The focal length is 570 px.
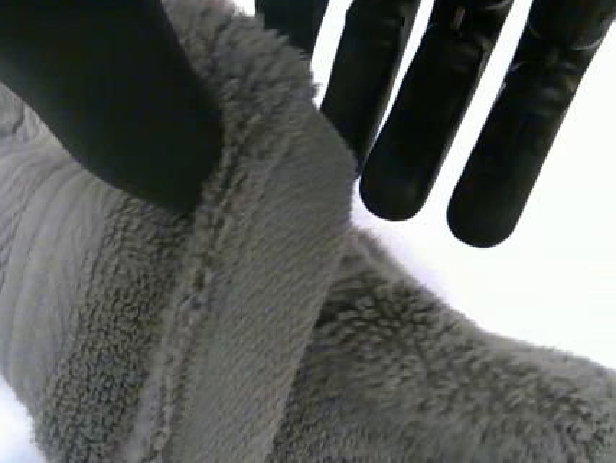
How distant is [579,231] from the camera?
1.334 ft

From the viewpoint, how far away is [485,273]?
0.370 meters

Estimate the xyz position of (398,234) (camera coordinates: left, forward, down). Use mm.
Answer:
(-57, 358, 2)

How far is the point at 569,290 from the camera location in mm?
386

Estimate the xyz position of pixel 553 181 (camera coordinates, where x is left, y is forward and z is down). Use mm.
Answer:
(-181, 420, -37)

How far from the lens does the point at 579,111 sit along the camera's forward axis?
0.472m

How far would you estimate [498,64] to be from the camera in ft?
1.464

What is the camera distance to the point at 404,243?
1.174 feet

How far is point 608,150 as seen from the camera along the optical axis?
46.3cm

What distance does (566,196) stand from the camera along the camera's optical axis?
41.5cm

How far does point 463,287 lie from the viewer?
361mm
